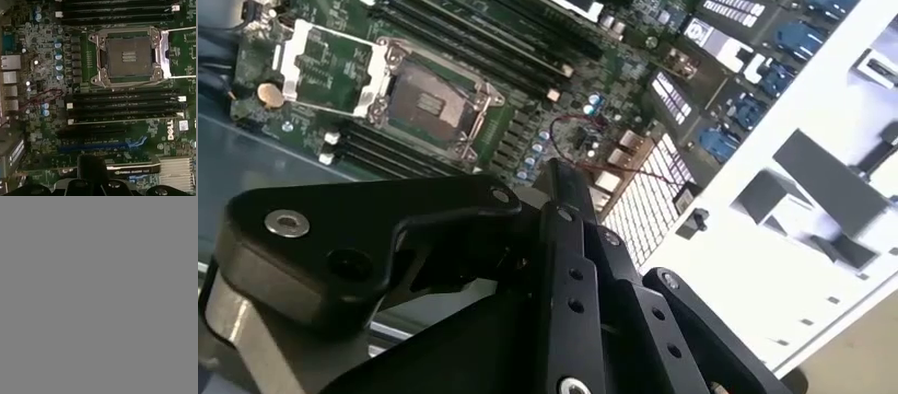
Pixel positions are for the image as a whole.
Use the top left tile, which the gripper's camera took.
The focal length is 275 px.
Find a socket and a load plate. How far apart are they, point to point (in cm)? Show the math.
Socket: at (128, 55), depth ≈ 35.5 cm
Load plate: at (192, 48), depth ≈ 35.9 cm
Offset across the image ≈ 8.6 cm
Depth offset = 35.9 - 35.5 = 0.4 cm
Straight-line distance = √(offset across the image² + depth offset²) = √(8.6² + 0.4²) = 8.6 cm
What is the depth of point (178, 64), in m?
0.359
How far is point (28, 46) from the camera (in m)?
0.356
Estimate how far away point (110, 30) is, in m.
0.355
